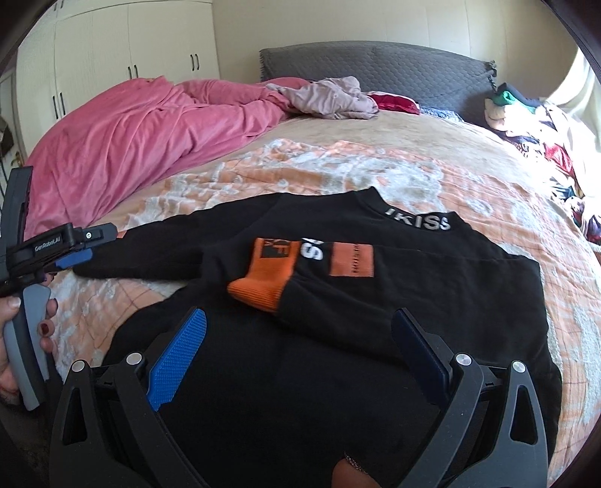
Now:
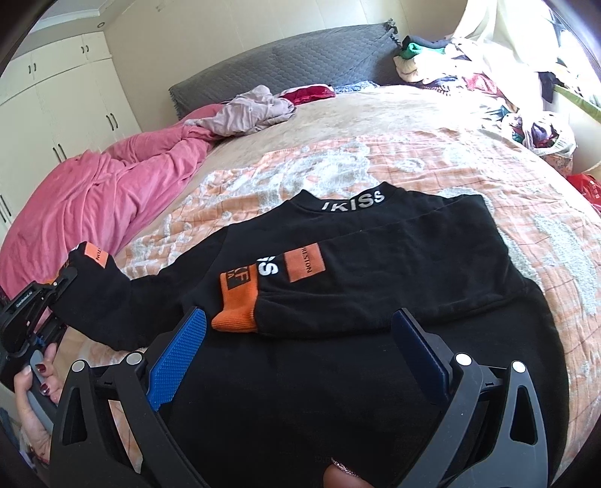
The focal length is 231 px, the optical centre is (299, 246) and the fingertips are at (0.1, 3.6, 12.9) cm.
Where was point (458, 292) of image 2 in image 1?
[493, 352]
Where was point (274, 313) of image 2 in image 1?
[301, 301]
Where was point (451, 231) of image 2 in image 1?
[504, 288]
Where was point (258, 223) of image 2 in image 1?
[314, 202]
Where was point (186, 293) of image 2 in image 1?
[212, 244]
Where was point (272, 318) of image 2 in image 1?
[296, 306]
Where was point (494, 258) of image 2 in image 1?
[534, 331]
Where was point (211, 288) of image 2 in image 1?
[241, 249]
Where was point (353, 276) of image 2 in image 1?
[397, 294]
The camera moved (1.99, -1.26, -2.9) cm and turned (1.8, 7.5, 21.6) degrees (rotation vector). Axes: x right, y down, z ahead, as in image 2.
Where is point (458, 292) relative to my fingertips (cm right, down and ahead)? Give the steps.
Same point in image 1: (493, 352)
Lens distortion: too large to triangulate
Depth ≈ 18.0 cm
Right of the camera ≈ 15.4 cm
Down from the camera ≈ 4.5 cm
Offset = (right, down, depth) − fingertips = (15.4, 4.5, 18.0) − (0.1, 3.6, 12.9) = (15.3, 0.9, 5.1) cm
Would the fingertips close on that exact spot? no
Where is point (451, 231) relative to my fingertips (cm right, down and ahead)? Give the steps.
Same point in image 1: (504, 288)
Lens distortion: too large to triangulate
Depth ≈ 23.0 cm
Right of the camera ≈ 18.1 cm
Down from the camera ≈ -1.7 cm
Offset = (right, down, depth) − fingertips = (18.1, -1.7, 23.0) − (0.1, 3.6, 12.9) = (18.0, -5.3, 10.1) cm
Would the fingertips close on that exact spot? no
